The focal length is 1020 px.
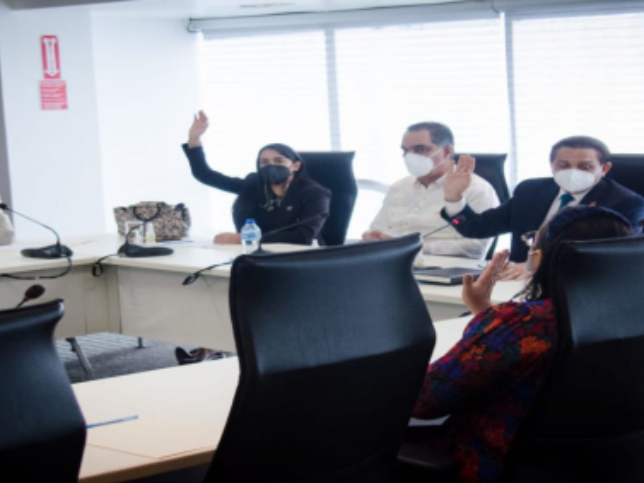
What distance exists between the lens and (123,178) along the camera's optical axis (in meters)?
7.95

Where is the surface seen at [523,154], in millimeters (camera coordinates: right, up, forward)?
(1369, 592, 6902)

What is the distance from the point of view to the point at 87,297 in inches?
177

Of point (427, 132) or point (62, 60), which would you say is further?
point (62, 60)

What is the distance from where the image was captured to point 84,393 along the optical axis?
224 cm

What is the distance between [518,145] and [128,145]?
3.05 meters

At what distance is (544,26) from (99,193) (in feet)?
11.2

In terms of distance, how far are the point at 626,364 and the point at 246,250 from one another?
269 centimetres

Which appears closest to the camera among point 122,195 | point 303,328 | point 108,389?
point 303,328

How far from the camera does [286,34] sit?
8070 mm

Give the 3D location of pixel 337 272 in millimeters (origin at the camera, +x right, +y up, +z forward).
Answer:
(25, -50, 1638)

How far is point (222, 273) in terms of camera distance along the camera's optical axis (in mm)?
3954

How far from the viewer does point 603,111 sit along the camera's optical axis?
6501mm

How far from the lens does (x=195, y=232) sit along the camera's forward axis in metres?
8.49

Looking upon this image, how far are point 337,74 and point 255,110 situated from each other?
2.86 feet

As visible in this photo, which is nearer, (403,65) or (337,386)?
(337,386)

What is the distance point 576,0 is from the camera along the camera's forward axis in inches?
253

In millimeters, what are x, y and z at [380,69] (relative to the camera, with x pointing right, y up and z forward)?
(437, 1297, 7634)

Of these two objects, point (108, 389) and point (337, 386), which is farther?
point (108, 389)

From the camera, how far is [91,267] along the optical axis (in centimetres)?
448

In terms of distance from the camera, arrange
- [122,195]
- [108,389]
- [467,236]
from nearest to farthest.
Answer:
1. [108,389]
2. [467,236]
3. [122,195]

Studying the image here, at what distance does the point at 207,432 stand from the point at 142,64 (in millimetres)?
6438

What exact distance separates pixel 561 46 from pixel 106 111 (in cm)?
344
